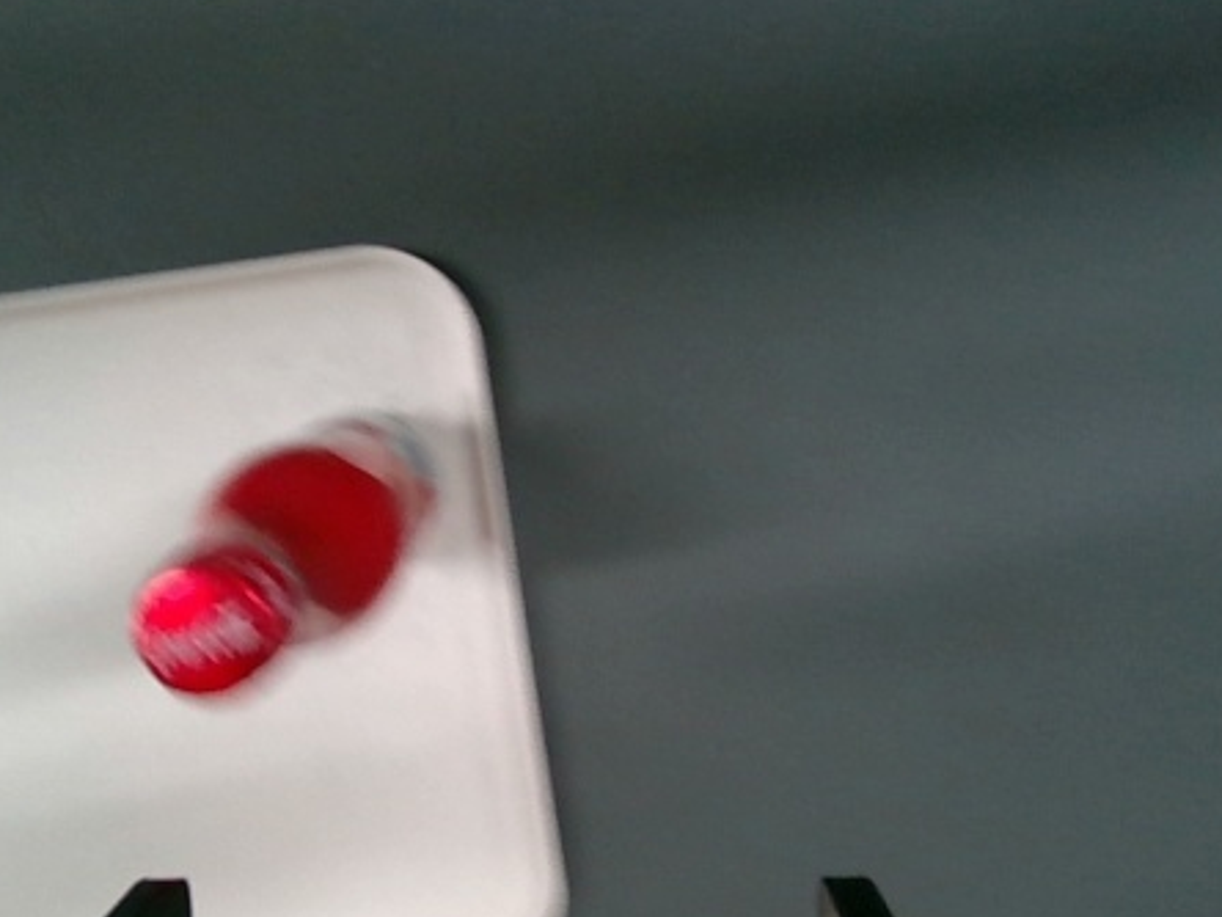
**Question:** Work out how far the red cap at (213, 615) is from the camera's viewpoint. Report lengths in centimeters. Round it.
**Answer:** About 22 cm from the camera.

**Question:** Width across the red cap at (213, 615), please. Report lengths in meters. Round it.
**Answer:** I'd estimate 0.04 m.

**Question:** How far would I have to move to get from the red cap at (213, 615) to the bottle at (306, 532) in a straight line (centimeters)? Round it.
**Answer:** They're about 4 cm apart.

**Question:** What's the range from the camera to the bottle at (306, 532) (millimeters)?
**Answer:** About 253 mm.

